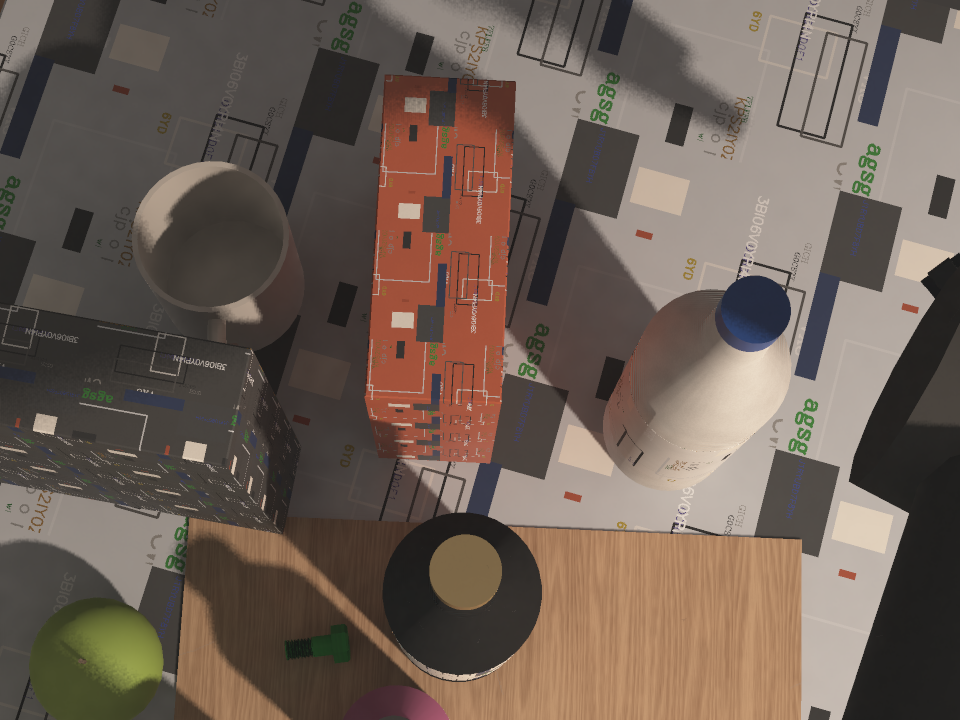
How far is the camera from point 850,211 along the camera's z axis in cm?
106.3

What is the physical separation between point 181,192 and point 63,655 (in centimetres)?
26.3

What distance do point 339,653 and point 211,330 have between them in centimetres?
19.8

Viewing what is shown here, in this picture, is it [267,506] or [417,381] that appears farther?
[267,506]

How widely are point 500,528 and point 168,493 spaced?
189 mm

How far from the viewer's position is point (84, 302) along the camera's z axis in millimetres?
1041

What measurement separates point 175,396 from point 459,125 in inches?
8.37

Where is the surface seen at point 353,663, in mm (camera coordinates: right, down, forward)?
(-73, 175, 998)

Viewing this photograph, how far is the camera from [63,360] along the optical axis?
2.465ft

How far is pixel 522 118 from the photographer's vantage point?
42.16 inches

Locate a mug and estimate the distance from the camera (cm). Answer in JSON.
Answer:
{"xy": [219, 254], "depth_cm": 104.5}

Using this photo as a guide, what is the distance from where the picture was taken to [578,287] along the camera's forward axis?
3.443 ft

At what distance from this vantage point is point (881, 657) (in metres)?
0.512

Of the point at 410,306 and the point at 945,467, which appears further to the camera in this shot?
the point at 410,306

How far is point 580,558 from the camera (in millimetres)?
1014

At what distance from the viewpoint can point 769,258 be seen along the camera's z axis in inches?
41.57

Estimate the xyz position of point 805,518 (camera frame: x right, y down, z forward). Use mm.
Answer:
(192, 94, 1023)

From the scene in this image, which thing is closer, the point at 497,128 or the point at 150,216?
the point at 497,128
